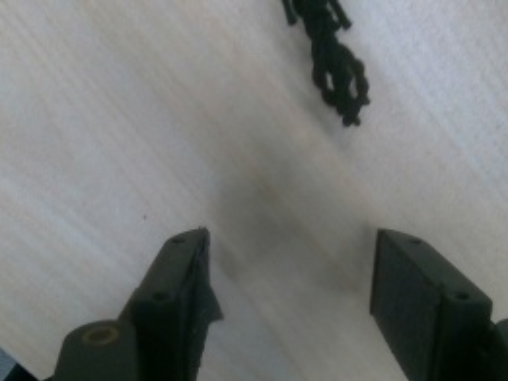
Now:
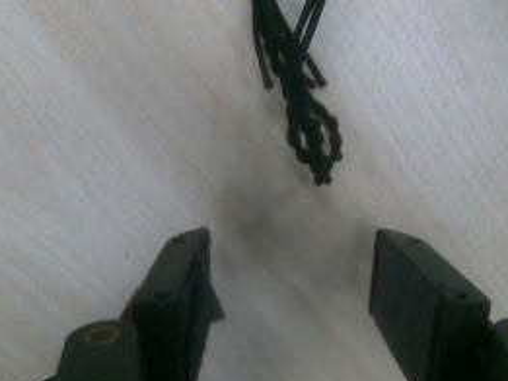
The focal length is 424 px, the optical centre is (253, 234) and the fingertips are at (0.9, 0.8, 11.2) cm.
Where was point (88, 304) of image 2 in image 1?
[99, 289]
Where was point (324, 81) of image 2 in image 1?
[348, 21]
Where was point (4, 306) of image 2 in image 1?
[26, 281]
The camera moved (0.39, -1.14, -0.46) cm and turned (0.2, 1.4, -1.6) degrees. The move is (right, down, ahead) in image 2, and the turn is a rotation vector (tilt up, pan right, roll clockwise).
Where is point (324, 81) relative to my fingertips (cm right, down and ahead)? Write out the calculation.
Match in image 1: (348, 21)
Lens distortion: small
Corrected for the turn = (348, 21) rotated by (-0.2, -1.4, 1.6) degrees = (343, 27)
Shift in y = 27 − 81 = -54 px
Pixels from centre = 27 − 234 = -207 px
Depth = (focal length × move down − pixels from centre × move ahead) ÷ shift = (424 × (-1.14) − (-207) × (-0.46)) ÷ (-54) = (-483.36 − 95.22) ÷ (-54) = -578.58 ÷ (-54) = 10.7 cm
Right of the camera = (x − centre x) × depth ÷ focal length = (324 − 253) × 10.7 ÷ 424 = 1.8 cm
Down from the camera = (y − centre y) × depth ÷ focal length = (81 − 234) × 10.7 ÷ 424 = -3.9 cm
From the fingertips = (right, down, depth) − fingertips = (1.8, -3.9, 10.7) − (0.9, 0.8, 11.2) = (0.9, -4.7, -0.5) cm
Between the fingers? no
